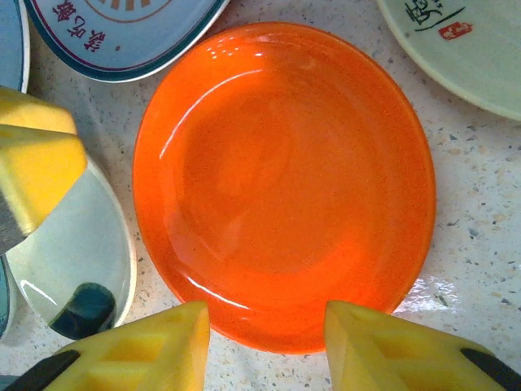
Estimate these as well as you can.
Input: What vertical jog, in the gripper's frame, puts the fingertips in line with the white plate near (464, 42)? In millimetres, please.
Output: up: 72 mm
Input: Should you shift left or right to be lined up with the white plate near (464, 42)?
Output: right
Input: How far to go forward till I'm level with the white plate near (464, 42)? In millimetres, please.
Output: 55 mm
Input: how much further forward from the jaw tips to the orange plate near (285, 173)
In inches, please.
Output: 2.9 in
